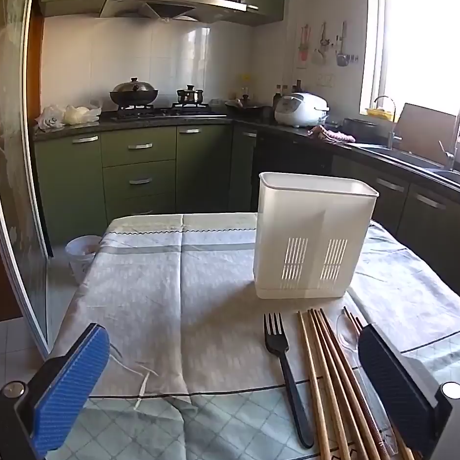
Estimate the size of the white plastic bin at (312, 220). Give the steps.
Real size ≈ 16.3 cm
Opposite edges: (310, 297), (319, 176)
Size in pixels = sqrt((319 - 310)^2 + (297 - 176)^2) = 121 px
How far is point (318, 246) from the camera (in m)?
0.36
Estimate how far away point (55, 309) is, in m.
1.27
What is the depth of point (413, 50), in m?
1.25
